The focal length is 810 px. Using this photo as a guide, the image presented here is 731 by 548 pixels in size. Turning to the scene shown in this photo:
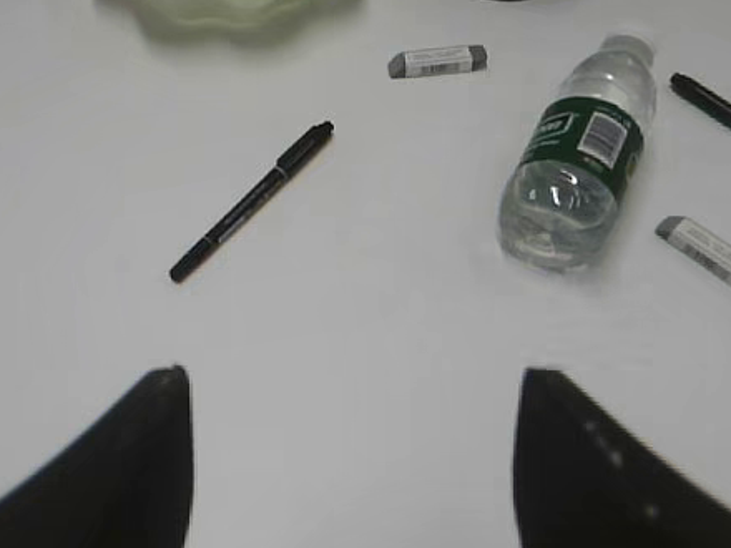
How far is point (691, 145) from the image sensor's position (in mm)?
508

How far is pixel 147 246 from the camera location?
46.0 centimetres

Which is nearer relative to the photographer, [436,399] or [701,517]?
[701,517]

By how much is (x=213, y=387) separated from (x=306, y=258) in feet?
0.295

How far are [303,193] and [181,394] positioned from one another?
376 millimetres

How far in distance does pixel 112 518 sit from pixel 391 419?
0.324 m

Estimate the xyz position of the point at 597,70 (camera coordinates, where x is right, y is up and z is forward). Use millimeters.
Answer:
(133, 117, 467)

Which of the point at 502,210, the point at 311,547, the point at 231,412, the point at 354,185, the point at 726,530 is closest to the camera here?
the point at 726,530

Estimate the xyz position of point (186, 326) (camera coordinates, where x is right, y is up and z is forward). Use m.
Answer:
(-0.094, -0.027, 0.432)

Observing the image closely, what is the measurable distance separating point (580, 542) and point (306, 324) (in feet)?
1.121

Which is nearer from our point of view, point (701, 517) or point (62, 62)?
point (701, 517)

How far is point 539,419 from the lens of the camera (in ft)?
0.354

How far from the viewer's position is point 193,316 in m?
0.436

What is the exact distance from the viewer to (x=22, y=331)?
43.0 centimetres

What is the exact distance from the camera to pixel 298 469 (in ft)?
1.283

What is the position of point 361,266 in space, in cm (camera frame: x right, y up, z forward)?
(-0.2, 0.4, 45.4)

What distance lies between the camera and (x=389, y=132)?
511 millimetres

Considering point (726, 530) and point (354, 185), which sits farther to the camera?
point (354, 185)

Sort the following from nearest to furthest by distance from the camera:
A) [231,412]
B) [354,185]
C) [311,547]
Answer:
[311,547]
[231,412]
[354,185]

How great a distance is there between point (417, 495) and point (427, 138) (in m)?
0.223

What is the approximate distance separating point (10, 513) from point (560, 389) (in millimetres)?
68

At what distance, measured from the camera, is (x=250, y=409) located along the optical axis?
407mm

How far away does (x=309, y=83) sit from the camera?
0.535 m
